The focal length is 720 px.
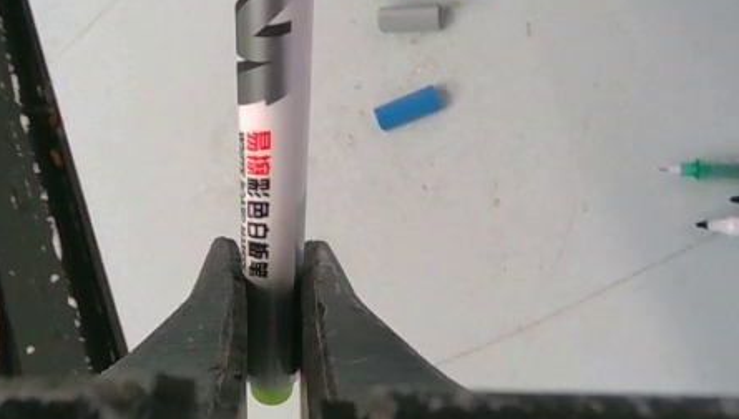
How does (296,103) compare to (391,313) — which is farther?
(391,313)

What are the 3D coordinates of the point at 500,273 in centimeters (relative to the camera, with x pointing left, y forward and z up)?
(-5.6, 32.6, -2.8)

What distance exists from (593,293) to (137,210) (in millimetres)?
224

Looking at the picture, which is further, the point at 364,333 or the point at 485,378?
the point at 485,378

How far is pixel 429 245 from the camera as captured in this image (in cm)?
33.4

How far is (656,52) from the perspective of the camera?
33.2 centimetres

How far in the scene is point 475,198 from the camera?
0.34 meters

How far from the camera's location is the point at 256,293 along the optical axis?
0.381ft

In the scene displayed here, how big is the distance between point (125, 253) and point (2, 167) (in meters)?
0.10

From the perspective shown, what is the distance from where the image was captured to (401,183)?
1.123 feet

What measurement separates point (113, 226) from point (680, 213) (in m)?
0.27

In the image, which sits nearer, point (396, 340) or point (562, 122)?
point (396, 340)

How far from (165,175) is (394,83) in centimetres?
12.8

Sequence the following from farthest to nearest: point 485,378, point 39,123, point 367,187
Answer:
point 39,123 → point 367,187 → point 485,378

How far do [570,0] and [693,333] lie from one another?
156 millimetres

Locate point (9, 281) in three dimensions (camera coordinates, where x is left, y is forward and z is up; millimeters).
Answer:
(197, 370, -40)

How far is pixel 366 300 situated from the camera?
335mm

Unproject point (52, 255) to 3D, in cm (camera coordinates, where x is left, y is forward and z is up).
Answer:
(17.1, 36.9, -2.5)

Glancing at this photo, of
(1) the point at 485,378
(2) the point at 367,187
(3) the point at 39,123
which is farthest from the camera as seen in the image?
(3) the point at 39,123

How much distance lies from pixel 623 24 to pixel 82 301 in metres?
0.30

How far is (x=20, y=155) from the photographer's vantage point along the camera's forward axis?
1.265 ft

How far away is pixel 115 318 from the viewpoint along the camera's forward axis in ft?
1.20

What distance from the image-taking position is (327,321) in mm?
100
